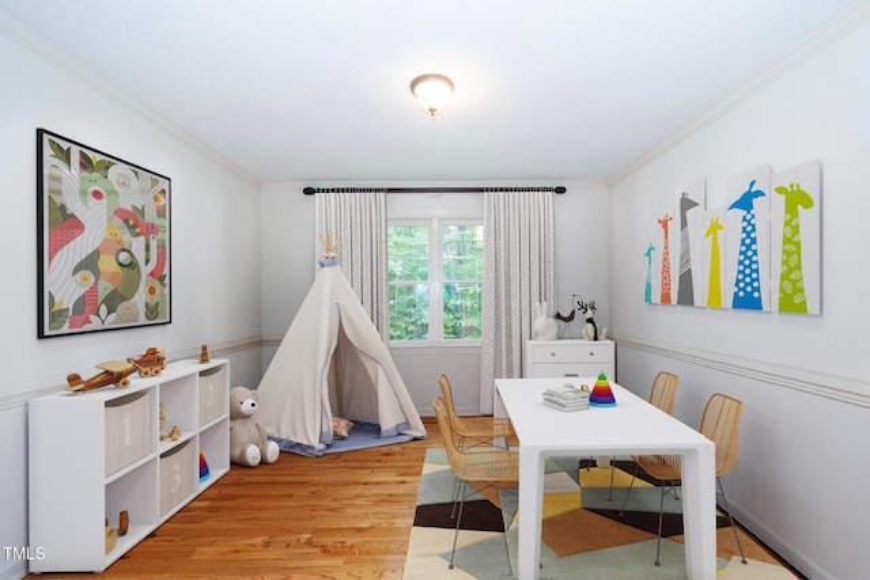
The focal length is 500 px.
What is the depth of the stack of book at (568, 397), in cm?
262.2
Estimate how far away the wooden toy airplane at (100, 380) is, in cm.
246.3
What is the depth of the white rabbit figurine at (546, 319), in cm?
478.1
